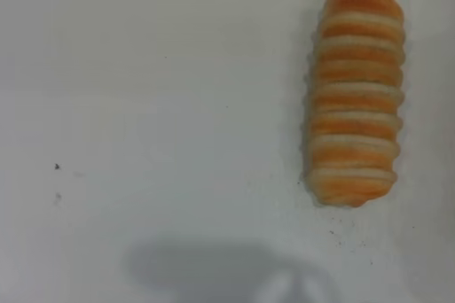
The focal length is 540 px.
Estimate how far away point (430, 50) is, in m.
0.382
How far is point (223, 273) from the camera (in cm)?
34.7
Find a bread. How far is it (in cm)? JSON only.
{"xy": [354, 128], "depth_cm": 32.5}
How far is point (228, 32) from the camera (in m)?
0.372
